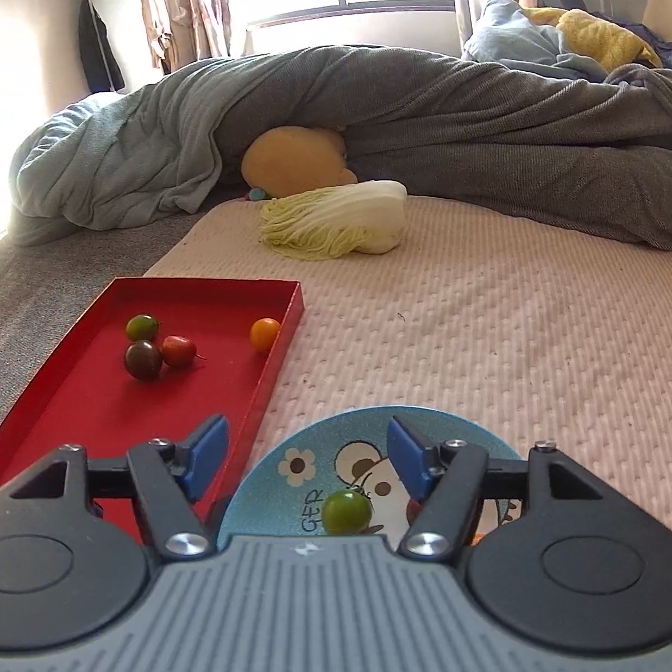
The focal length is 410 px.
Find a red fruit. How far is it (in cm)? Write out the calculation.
Position in the image: (177, 349)
Opposite edges: (161, 352), (196, 352)
Size in the image = 196 − 161 = 35 px
True size ≈ 3.3 cm
Depth = focal length × true size ÷ size in the image = 410 × 3.3 ÷ 35 = 38.7 cm
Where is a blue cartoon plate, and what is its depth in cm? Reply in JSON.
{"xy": [340, 452], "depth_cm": 27.6}
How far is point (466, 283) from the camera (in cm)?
40.2
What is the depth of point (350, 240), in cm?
46.7
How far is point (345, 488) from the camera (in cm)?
26.4
